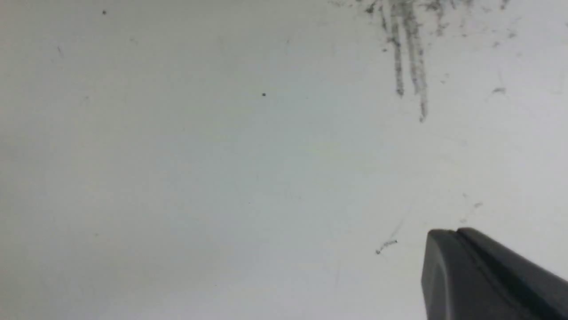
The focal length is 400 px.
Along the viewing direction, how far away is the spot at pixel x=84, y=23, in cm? roughly 36.4 cm
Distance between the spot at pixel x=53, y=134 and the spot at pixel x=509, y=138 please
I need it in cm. roughly 37.7 cm
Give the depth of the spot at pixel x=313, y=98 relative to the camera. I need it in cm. roughly 29.1 cm
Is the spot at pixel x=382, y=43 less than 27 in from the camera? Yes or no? yes
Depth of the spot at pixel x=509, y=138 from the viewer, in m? roughly 0.246 m
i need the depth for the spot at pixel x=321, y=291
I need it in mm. roughly 286 mm
